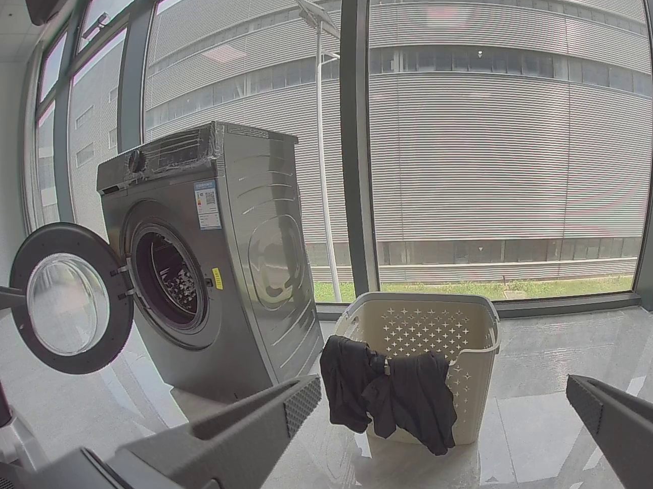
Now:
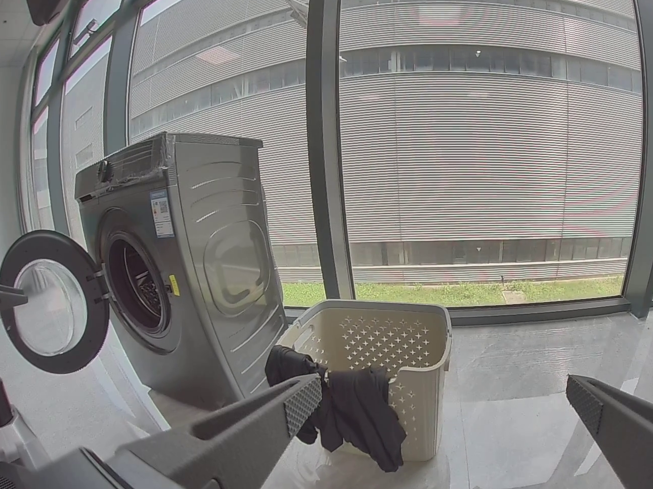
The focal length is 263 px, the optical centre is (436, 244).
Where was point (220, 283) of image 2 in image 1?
[263, 276]
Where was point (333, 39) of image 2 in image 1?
[364, 35]
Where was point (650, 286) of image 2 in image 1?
out of view
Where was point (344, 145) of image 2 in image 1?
[374, 143]
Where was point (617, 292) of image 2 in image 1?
[626, 288]
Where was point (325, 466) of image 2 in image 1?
[365, 457]
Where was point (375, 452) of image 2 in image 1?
[427, 436]
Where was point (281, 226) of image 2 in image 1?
[308, 222]
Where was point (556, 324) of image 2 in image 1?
[572, 317]
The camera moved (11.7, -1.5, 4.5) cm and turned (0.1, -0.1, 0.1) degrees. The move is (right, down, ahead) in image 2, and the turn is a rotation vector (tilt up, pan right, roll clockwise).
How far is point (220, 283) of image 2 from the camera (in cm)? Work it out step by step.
In image 1: (263, 276)
Lens distortion: too large to triangulate
Depth ≈ 58.6 cm
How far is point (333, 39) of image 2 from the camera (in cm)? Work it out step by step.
In image 1: (364, 35)
Lens distortion: too large to triangulate
Depth ≈ 84.5 cm
